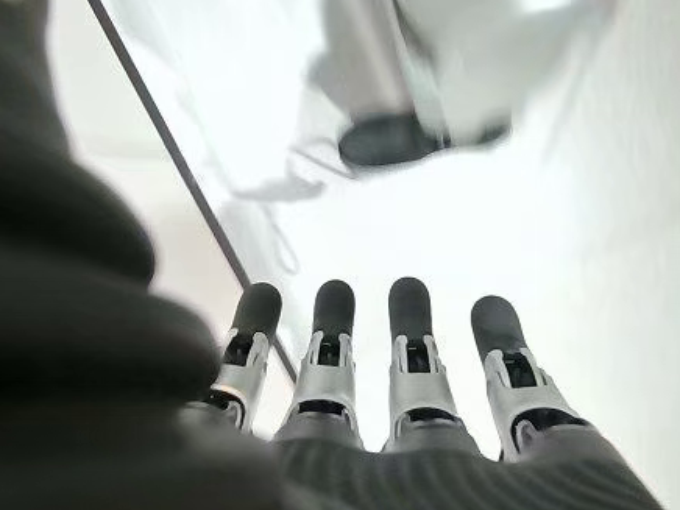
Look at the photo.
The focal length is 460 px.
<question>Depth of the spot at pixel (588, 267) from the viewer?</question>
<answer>It's roughly 0.473 m from the lens.</answer>
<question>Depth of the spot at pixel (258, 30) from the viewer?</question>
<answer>It's roughly 0.494 m from the lens.</answer>
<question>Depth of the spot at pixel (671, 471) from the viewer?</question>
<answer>It's roughly 0.492 m from the lens.</answer>
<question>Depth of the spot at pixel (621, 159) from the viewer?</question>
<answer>It's roughly 0.457 m from the lens.</answer>
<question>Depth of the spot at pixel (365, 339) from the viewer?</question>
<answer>It's roughly 0.526 m from the lens.</answer>
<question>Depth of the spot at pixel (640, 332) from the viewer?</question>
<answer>It's roughly 0.473 m from the lens.</answer>
